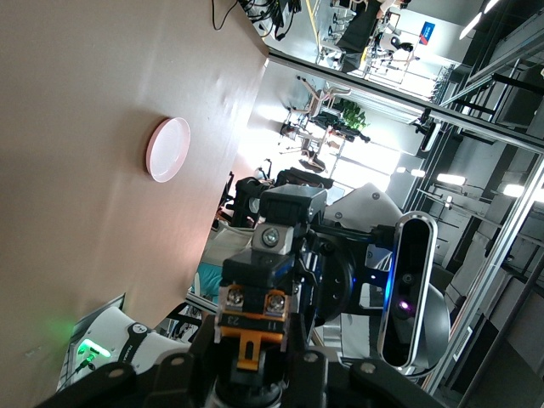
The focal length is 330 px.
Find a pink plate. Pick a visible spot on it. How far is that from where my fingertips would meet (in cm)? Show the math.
Where the fingertips would meet: pixel (253, 332), depth ≈ 16.4 cm
Pink plate: pixel (167, 148), depth ≈ 87.4 cm
Forward = object depth - fingertip depth = 87.4 - 16.4 = 71.0 cm
Right of the fingertips ≈ -27.3 cm
Down from the fingertips ≈ -22.0 cm
Straight-line distance = √(forward² + right² + down²) = √(71.0² + (-27.3)² + (-22.0)²) = 79.2 cm
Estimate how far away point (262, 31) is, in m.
1.206
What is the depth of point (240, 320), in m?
0.130
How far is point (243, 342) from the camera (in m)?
0.129
